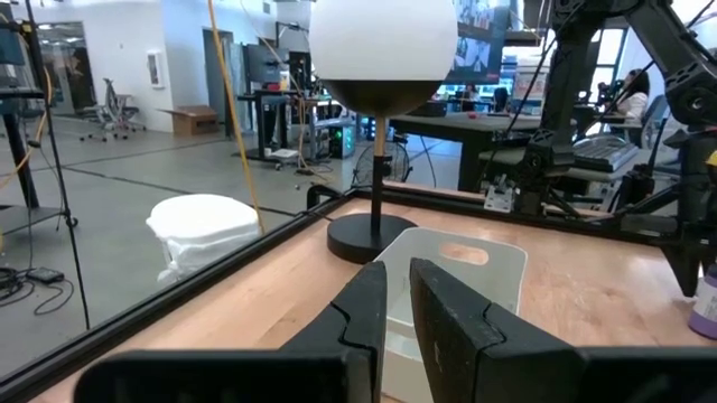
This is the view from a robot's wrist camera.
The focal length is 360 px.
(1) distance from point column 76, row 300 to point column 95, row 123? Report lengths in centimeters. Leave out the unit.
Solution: 528.6
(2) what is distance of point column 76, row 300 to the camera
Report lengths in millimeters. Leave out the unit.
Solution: 1789
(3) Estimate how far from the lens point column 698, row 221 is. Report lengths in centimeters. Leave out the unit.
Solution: 44.6
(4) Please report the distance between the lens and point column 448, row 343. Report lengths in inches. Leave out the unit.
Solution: 2.9
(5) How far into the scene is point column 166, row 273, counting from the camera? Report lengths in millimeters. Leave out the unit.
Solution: 1175
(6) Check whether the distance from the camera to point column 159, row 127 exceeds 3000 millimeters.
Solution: Yes.
